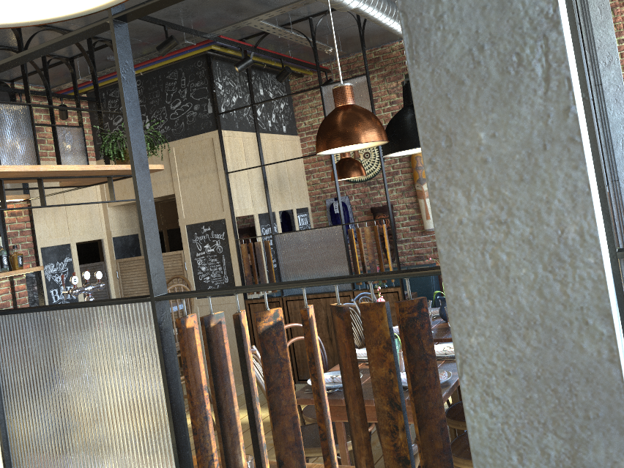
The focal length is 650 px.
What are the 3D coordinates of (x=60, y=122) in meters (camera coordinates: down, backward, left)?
(-1.19, -6.63, 2.68)

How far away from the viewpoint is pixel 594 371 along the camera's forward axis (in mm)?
964

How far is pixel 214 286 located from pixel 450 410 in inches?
137

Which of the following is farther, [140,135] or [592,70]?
[592,70]

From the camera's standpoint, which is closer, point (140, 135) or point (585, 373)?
point (585, 373)

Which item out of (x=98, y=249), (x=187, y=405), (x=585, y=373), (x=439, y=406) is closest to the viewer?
(x=585, y=373)

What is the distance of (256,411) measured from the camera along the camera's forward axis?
140 cm

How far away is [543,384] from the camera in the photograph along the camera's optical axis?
3.26 ft

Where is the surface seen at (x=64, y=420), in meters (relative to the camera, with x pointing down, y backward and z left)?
(0.49, -1.66, 0.64)

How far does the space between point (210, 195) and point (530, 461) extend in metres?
5.60

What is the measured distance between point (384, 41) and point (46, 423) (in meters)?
6.25

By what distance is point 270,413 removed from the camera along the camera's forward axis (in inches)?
53.5

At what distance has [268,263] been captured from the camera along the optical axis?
244 inches

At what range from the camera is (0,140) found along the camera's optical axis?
14.1ft

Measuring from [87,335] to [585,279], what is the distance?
45.6 inches

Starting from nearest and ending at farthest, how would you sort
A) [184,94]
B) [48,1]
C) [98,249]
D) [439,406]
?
[48,1]
[439,406]
[184,94]
[98,249]

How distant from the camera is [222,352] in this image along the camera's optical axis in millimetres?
1437

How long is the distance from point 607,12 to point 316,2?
2.23 meters

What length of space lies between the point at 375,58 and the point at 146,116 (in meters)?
2.67

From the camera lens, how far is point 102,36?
17.3 feet

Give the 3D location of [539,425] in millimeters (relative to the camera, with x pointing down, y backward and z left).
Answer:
(281, -1003, -334)

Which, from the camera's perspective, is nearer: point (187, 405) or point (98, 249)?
point (187, 405)

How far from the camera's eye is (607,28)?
5.00 metres
